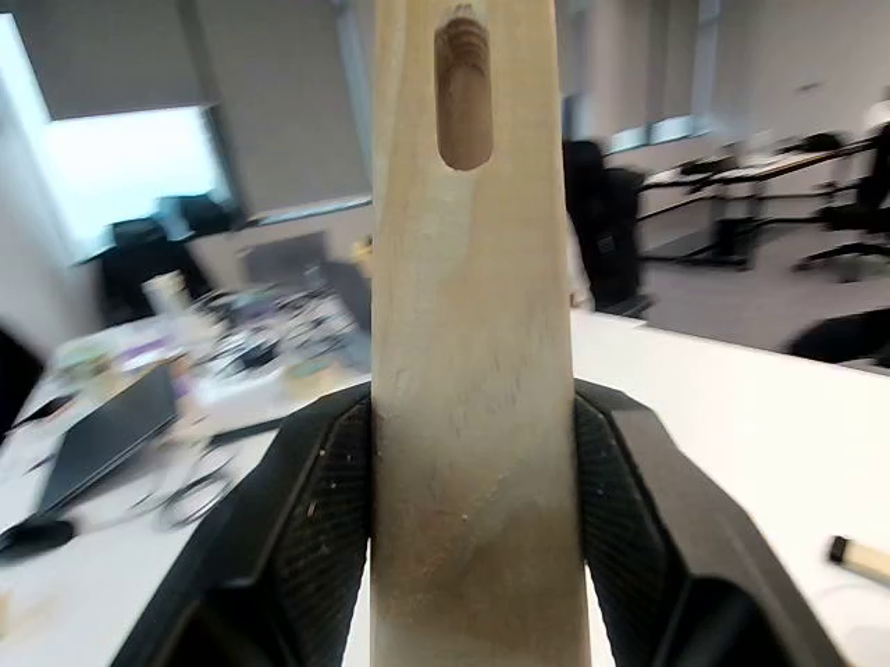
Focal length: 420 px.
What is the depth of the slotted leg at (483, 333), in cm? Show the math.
Real size ≈ 3.8 cm
Opposite edges: (373, 333), (569, 333)
Apparent size = 569 - 373 = 196 px
Depth = focal length · real size / apparent size = 420 · 3.8 / 196 = 8.1 cm
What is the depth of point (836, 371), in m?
0.618
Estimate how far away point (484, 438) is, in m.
0.077
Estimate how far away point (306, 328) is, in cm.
116.9
